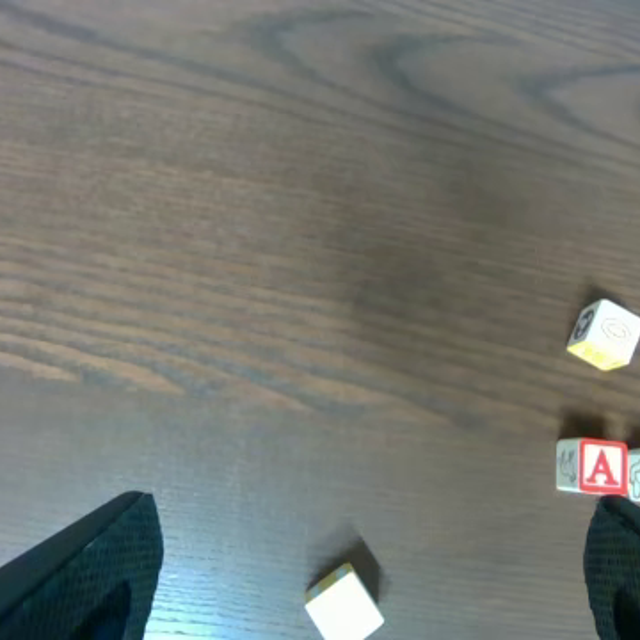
| the red-lettered block at (591, 472) aperture needed (m) | 0.038 |
| the red-lettered block at (591, 472) observed depth (m) | 0.325 |
